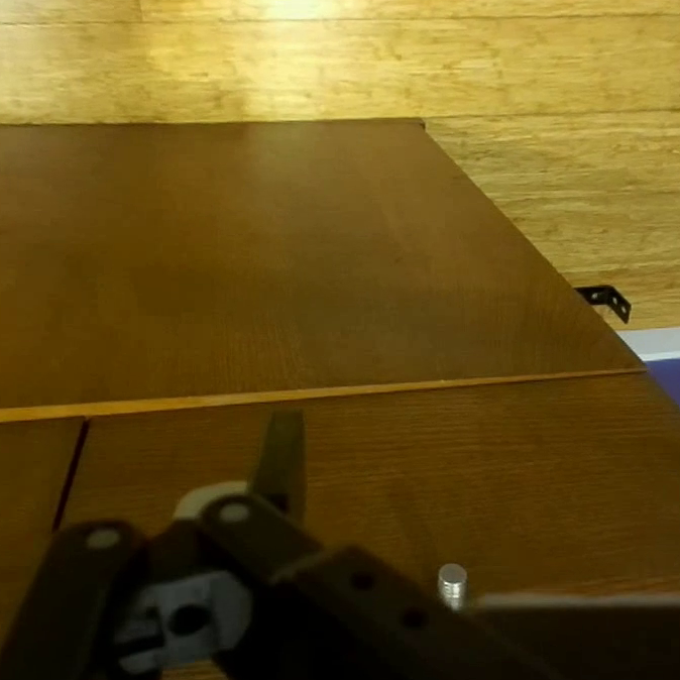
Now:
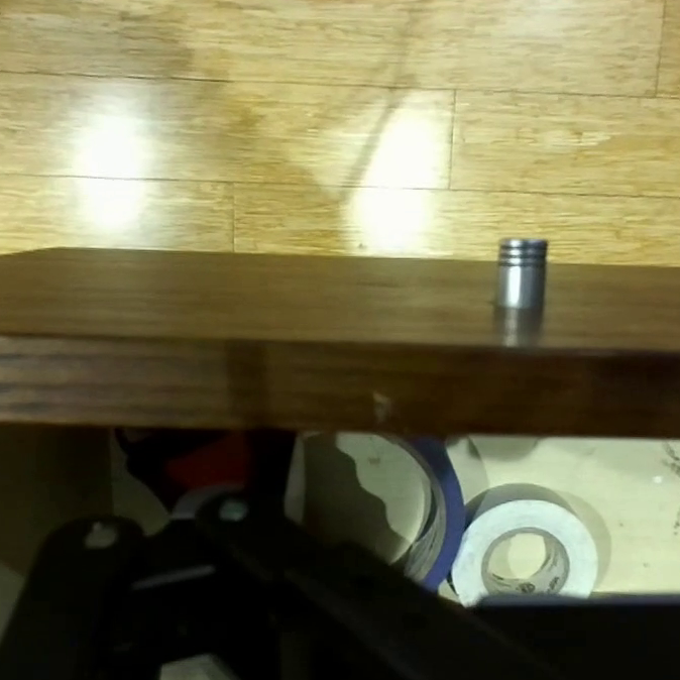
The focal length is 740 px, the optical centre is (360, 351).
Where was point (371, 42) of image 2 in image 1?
out of view
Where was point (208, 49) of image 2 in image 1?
out of view
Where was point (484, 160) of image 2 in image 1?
out of view
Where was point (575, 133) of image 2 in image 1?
out of view
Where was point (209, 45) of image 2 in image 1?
out of view
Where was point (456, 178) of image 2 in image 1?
out of view
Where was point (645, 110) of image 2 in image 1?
out of view
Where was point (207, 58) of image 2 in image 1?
out of view
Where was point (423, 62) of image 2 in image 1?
out of view
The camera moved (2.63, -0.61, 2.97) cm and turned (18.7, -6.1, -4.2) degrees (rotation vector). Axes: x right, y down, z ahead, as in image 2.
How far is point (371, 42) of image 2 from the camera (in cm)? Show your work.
Same point in image 1: out of view, so can't triangulate
Depth by eye ~ 105.9 cm
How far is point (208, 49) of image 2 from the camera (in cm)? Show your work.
Same point in image 1: out of view, so can't triangulate
Depth by eye ~ 105.4 cm
